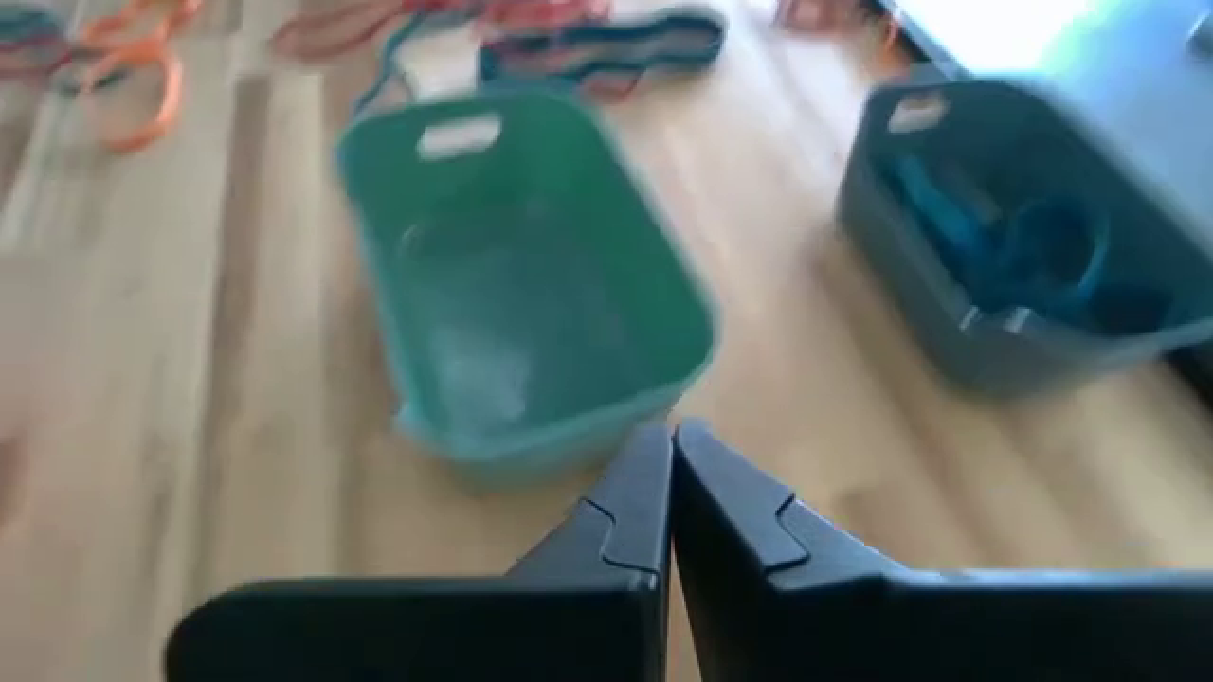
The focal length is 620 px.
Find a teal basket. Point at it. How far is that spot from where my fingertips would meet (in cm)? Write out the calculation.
Where the fingertips would meet: pixel (677, 447), depth ≈ 10.9 cm
Teal basket: pixel (544, 313), depth ≈ 26.3 cm
Forward = object depth - fingertip depth = 26.3 - 10.9 = 15.4 cm
Right of the fingertips ≈ -4.1 cm
Down from the fingertips ≈ -3.1 cm
Straight-line distance = sqrt(forward^2 + right^2 + down^2) = sqrt(15.4^2 + (-4.1)^2 + (-3.1)^2) = 16.2 cm
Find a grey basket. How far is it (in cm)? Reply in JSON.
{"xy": [982, 125], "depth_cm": 30.9}
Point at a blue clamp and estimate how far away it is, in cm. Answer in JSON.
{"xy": [671, 40], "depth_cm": 38.7}
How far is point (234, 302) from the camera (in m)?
0.25
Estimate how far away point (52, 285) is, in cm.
25.0
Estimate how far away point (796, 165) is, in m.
0.34
